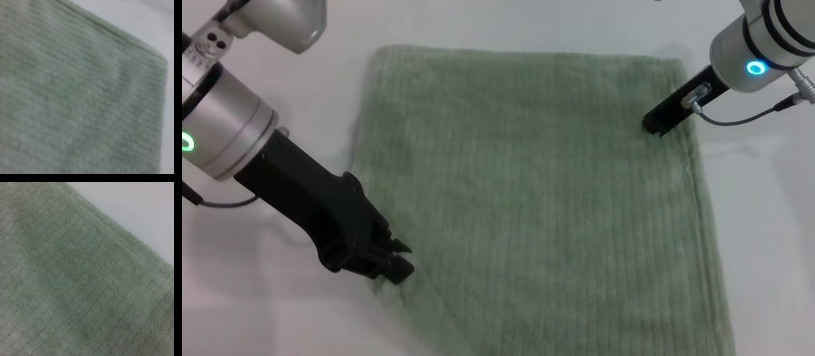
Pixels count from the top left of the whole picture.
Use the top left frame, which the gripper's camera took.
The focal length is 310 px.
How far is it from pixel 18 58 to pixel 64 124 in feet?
0.266

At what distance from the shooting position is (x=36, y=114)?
0.932 feet

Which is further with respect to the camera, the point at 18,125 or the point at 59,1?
the point at 59,1

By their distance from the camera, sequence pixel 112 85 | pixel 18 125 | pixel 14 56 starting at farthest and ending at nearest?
pixel 112 85 > pixel 14 56 > pixel 18 125

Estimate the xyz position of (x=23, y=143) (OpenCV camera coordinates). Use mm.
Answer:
(-55, 49, 263)

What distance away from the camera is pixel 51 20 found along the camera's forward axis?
0.355 meters

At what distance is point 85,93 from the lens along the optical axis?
325 mm

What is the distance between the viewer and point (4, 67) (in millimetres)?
293

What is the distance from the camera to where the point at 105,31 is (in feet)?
1.272

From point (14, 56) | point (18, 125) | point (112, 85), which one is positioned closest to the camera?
point (18, 125)

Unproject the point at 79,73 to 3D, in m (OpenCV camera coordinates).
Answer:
(-0.008, -0.014, 0.335)

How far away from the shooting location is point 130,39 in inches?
15.78

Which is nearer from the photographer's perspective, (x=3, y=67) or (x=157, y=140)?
(x=3, y=67)

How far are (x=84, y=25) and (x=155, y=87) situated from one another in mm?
113

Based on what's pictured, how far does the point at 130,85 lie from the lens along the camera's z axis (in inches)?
14.28

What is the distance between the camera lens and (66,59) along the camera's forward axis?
33.7 cm

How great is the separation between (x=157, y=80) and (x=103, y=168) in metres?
0.149

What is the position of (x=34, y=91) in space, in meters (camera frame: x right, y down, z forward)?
(-0.051, 0.004, 0.296)

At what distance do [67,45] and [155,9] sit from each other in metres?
0.200

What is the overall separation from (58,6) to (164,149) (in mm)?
204

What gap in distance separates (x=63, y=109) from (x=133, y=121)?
84 millimetres

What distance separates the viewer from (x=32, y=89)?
0.296 m

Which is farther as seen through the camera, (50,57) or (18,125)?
(50,57)
